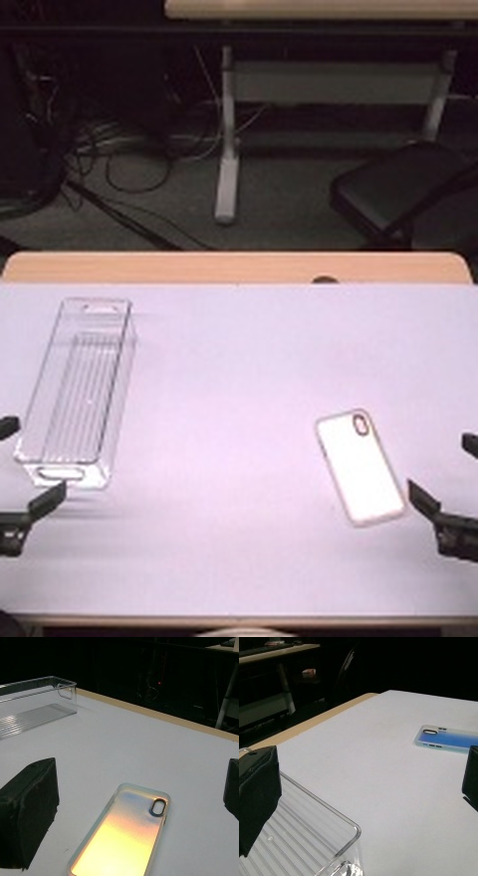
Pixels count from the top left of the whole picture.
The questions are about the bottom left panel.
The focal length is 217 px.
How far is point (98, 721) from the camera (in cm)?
50.5
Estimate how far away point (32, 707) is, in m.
0.472
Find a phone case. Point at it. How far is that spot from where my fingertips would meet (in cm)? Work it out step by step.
Where the fingertips would meet: pixel (139, 768), depth ≈ 11.2 cm
Phone case: pixel (123, 836), depth ≈ 24.2 cm
Ahead = object depth − fingertip depth = 24.2 − 11.2 = 13.0 cm
Right of the fingertips ≈ -0.7 cm
Down from the fingertips ≈ 8.4 cm
Distance = √(ahead² + right² + down²) = √(13.0² + (-0.7)² + 8.4²) = 15.5 cm
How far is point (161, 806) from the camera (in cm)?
28.3
